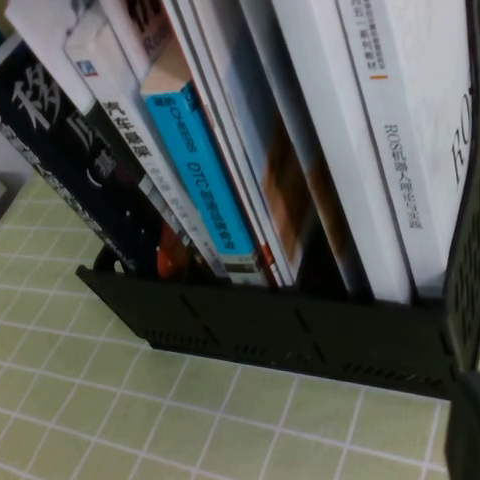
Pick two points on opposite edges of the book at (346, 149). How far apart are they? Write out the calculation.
Real size ≈ 2.0 cm
Endpoints: (325, 156), (372, 141)
Size in pixels = √((372 − 325)² + (156 − 141)²) = 49 px
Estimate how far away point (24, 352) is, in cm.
56.3
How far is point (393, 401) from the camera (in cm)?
38.7
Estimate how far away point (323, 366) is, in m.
0.401
